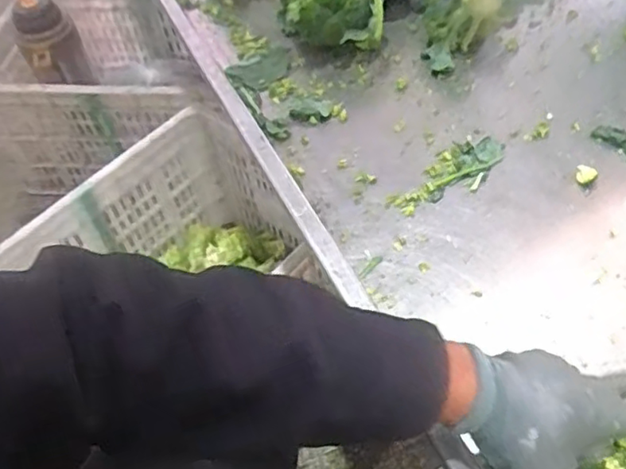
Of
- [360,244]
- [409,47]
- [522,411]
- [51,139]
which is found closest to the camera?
[522,411]

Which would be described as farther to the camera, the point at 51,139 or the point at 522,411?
the point at 51,139

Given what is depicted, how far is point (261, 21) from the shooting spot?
0.927 meters

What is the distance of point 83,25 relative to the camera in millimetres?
1372

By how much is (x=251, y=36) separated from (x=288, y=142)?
22.7 centimetres

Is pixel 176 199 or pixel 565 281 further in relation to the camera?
pixel 176 199

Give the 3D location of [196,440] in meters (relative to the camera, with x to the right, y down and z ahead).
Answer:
(-0.071, 0.126, 0.385)

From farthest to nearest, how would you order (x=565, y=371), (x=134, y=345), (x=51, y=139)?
(x=51, y=139)
(x=565, y=371)
(x=134, y=345)

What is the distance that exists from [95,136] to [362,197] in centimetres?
68.1

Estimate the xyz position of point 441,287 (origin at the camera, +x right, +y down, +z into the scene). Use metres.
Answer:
(0.128, 0.053, 0.621)

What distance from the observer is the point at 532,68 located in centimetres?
82.3

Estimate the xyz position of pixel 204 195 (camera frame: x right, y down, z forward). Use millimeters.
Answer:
(-191, -68, 1131)

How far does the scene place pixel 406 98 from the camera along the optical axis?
0.805 m

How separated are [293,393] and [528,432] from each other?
15.5 cm

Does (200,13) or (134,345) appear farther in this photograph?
(200,13)

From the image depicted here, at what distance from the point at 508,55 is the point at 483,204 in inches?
11.05

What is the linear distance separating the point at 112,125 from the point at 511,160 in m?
0.748

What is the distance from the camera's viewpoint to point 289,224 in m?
1.097

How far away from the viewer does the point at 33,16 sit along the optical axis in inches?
47.45

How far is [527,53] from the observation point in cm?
84.6

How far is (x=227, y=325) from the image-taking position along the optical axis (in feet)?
1.174

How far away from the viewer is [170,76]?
1268 millimetres

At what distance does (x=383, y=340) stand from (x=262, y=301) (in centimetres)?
8.1
